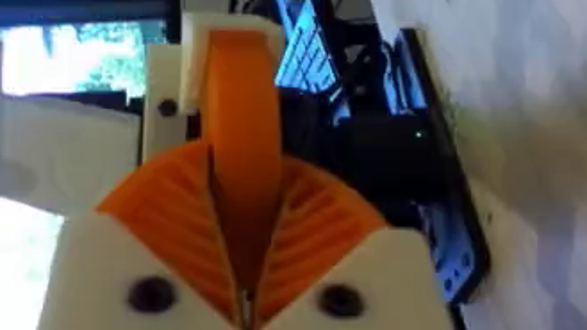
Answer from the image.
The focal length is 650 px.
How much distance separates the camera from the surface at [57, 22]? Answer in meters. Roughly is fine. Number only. 3.10
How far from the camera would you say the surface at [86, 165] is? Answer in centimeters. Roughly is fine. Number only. 33
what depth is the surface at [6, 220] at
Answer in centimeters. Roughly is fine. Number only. 246
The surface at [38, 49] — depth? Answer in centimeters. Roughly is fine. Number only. 306
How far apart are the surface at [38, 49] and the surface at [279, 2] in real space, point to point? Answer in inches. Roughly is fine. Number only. 93
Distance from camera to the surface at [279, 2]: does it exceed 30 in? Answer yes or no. Yes.
